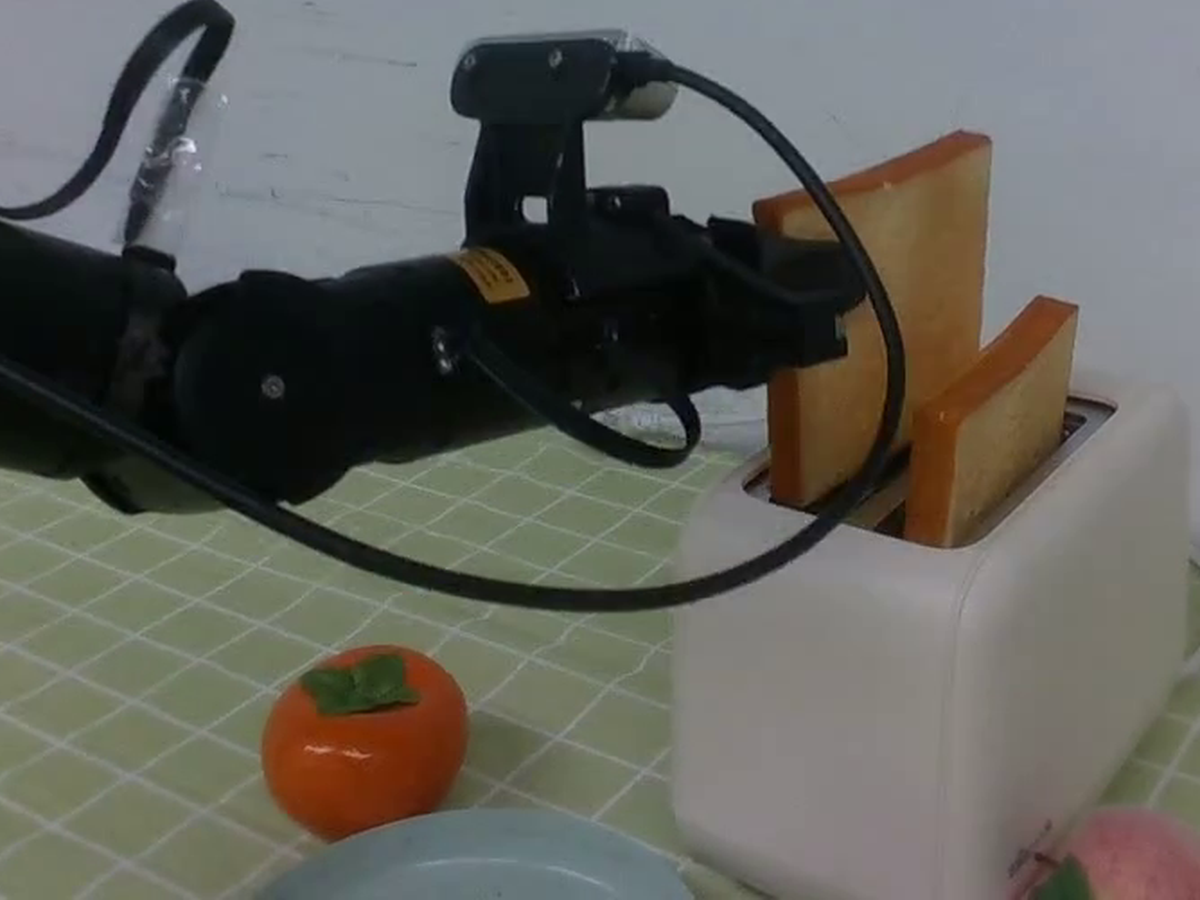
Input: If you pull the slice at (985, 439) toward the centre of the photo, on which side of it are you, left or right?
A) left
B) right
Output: A
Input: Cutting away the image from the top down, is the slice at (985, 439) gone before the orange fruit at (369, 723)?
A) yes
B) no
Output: A
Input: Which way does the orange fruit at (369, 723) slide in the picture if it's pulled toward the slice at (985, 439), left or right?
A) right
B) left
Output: A
